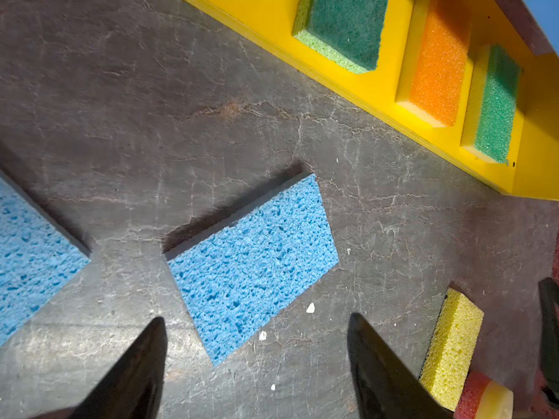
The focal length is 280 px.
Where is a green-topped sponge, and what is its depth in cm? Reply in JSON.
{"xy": [496, 70], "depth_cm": 32.0}
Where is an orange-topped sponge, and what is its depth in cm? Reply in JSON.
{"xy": [438, 39], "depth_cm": 25.8}
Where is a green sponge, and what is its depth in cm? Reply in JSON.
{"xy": [339, 23], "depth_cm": 19.9}
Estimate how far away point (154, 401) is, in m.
0.084
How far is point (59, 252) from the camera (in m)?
0.138
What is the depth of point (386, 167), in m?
0.280
